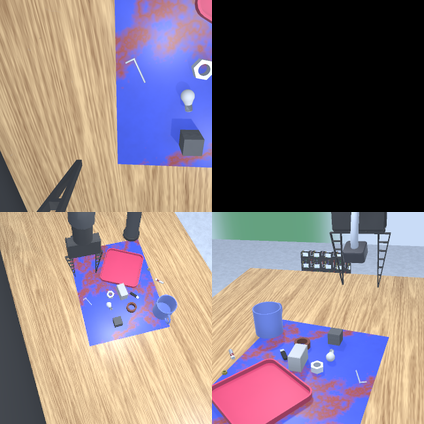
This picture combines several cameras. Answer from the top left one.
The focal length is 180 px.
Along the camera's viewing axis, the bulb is 33.1 centimeters out.
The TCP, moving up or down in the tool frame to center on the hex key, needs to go 1.8 centimeters up.
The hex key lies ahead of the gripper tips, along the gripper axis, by 25.0 centimeters.
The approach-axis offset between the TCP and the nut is 23.9 centimeters.
